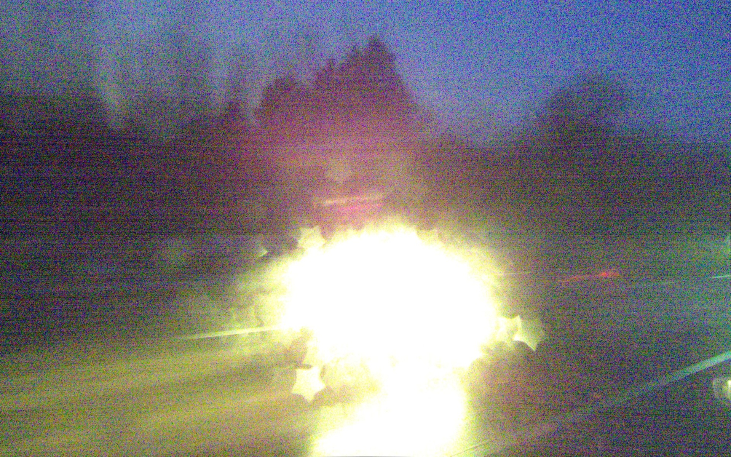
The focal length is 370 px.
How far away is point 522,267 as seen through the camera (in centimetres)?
509

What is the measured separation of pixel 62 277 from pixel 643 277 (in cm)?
1710

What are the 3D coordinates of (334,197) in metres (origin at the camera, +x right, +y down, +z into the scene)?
(-1.64, -1.62, 18.44)

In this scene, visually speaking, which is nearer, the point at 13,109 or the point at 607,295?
the point at 607,295

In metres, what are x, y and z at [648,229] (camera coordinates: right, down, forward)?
(21.12, -0.11, 28.30)

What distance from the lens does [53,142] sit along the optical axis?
1527cm

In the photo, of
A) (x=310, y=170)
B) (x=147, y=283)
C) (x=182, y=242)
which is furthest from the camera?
(x=310, y=170)

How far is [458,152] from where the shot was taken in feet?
72.1

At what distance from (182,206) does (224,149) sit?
298 centimetres

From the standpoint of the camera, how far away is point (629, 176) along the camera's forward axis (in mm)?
29092

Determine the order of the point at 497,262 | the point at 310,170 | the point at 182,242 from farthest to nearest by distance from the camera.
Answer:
1. the point at 310,170
2. the point at 182,242
3. the point at 497,262

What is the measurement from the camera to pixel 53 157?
562 inches

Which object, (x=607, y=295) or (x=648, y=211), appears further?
(x=648, y=211)

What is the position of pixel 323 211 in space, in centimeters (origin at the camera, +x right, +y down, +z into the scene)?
(-200, -82, 1661)

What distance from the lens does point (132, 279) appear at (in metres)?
10.1

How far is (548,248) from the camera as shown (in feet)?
18.5

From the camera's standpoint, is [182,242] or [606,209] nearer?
[182,242]

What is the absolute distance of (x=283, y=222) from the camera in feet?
50.8

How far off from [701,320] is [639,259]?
16.5 meters

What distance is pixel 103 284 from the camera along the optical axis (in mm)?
9549

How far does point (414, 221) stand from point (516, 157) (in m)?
7.42

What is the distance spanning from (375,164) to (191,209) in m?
9.90

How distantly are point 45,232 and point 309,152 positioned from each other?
1025 centimetres
